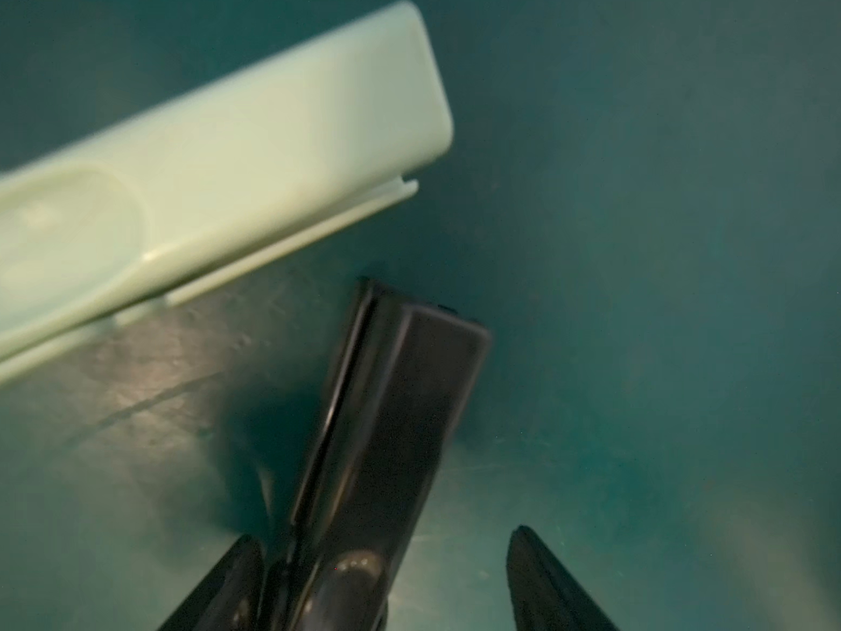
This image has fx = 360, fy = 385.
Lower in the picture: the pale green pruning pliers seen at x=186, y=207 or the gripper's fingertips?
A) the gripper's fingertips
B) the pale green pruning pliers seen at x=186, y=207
A
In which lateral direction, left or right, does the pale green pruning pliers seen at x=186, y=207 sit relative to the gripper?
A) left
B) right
A
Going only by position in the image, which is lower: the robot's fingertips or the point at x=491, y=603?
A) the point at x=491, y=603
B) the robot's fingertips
A
